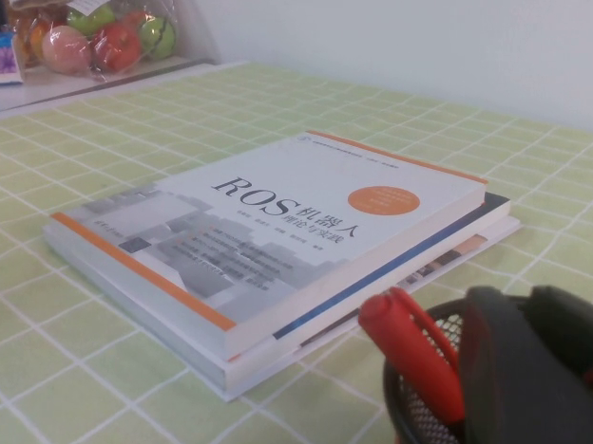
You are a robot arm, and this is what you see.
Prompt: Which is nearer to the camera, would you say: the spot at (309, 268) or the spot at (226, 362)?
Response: the spot at (226, 362)

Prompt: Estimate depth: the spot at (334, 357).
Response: approximately 0.32 m

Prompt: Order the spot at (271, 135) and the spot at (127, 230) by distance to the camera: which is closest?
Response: the spot at (127, 230)

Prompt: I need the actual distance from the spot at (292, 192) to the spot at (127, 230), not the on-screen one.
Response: approximately 0.12 m

